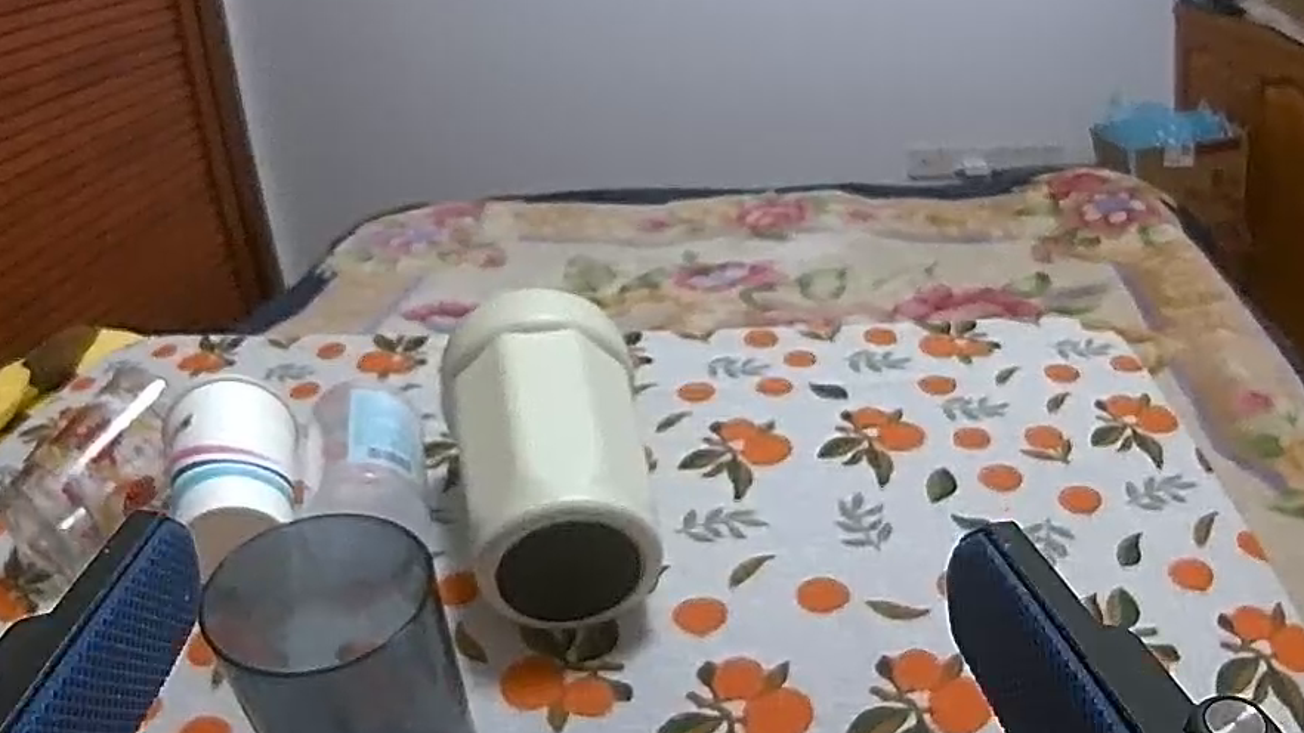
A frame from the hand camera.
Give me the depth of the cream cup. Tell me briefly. That's 32.5 centimeters.
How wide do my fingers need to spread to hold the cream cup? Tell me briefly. My estimate is 7.1 centimeters.
